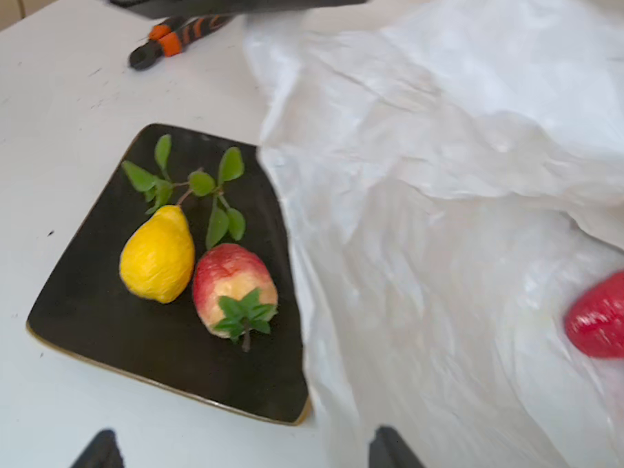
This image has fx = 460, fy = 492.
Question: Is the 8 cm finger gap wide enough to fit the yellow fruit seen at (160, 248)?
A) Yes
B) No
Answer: A) Yes

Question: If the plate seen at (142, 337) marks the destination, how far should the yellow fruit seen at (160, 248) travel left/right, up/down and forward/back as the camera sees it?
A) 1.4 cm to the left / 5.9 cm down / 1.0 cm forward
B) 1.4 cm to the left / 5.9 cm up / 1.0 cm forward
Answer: A) 1.4 cm to the left / 5.9 cm down / 1.0 cm forward

